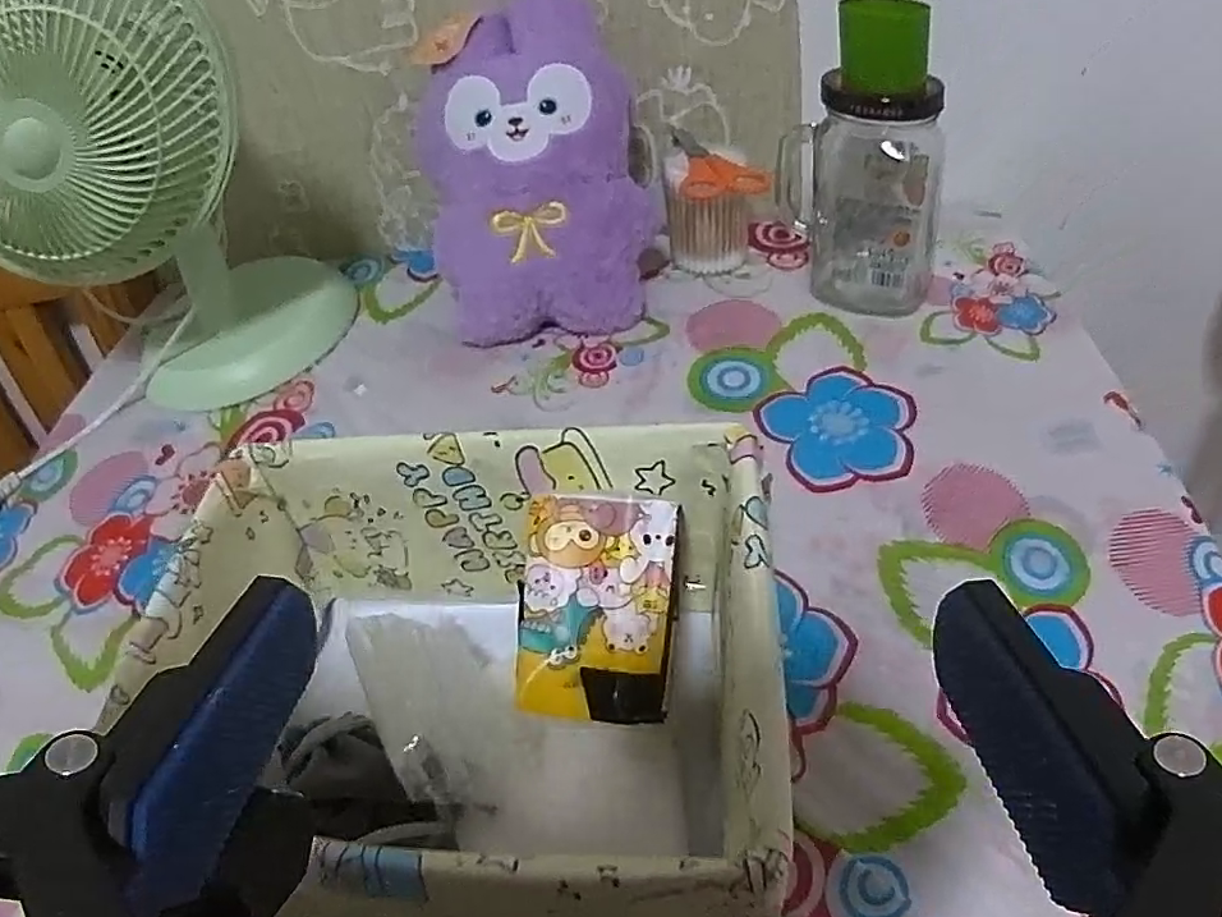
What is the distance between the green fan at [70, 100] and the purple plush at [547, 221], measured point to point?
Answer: Just about 27.8 cm.
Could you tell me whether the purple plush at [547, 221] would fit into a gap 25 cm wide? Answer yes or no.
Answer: yes
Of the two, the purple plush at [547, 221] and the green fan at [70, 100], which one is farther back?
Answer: Farther: the purple plush
